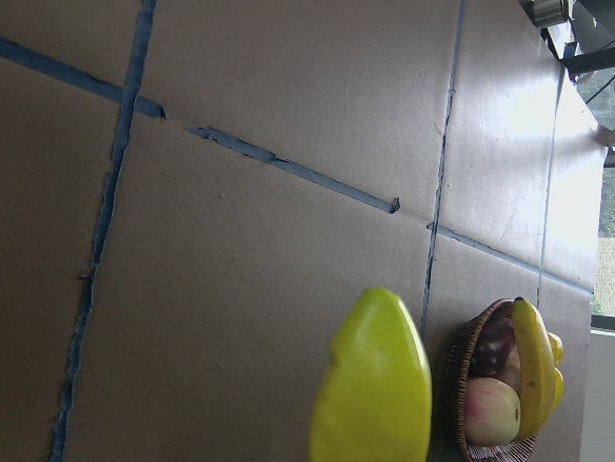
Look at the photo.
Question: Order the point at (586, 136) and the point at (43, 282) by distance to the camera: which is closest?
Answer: The point at (586, 136) and the point at (43, 282) differ in depth, and the closer of them is the point at (43, 282).

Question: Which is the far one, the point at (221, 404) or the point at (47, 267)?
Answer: Looking at the point at (221, 404) and the point at (47, 267), the one further back is the point at (221, 404).

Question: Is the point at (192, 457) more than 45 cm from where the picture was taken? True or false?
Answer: False.

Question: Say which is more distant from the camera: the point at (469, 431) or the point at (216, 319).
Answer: Of the point at (469, 431) and the point at (216, 319), the more remote from the camera is the point at (469, 431).

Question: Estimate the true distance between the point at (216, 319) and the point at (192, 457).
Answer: The actual distance between the point at (216, 319) and the point at (192, 457) is close to 9.6 cm.

